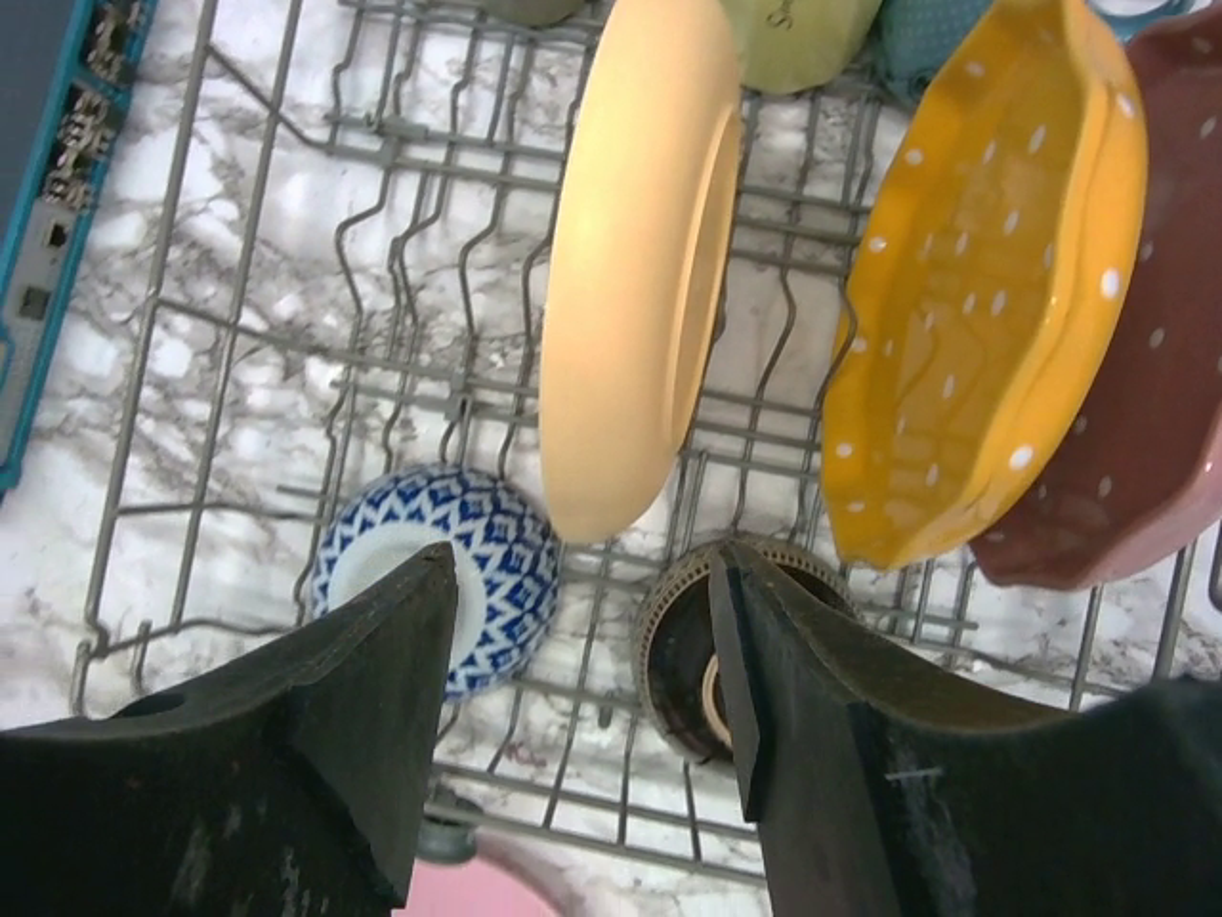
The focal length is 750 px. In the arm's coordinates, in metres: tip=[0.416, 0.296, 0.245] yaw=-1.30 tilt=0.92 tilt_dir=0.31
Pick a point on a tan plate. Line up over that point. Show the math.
Tan plate: pixel (652, 176)
Spot straight below the gripper: (618, 537)
Gap right in the image ≈ 0.014 m
Gap up in the image ≈ 0.092 m
Image right, in the arm's axes = (cos(yaw), sin(yaw)) = (cos(-1.30), sin(-1.30)) = (0.267, -0.964)
Image up, in the arm's axes = (-sin(yaw), cos(yaw)) = (0.964, 0.267)
Move = gap right * image right + gap up * image up = 0.014 * (0.267, -0.964) + 0.092 * (0.964, 0.267) = (0.092, 0.011) m
New position = tip + move = (0.416, 0.296) + (0.092, 0.011) = (0.508, 0.307) m
Length of the move = sqrt(0.092^2 + 0.011^2) = 0.093 m
Already lined up (within 0.02 m)? 0.093 >= 0.02, so no
